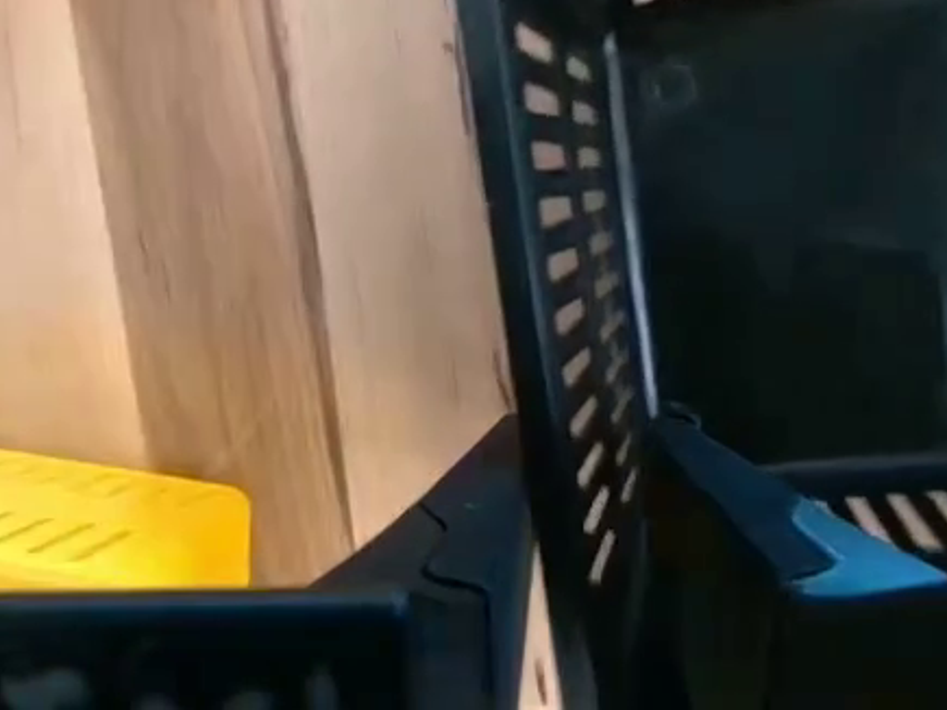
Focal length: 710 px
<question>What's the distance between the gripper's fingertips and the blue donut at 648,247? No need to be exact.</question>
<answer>I don't see any blue donut in this image.</answer>
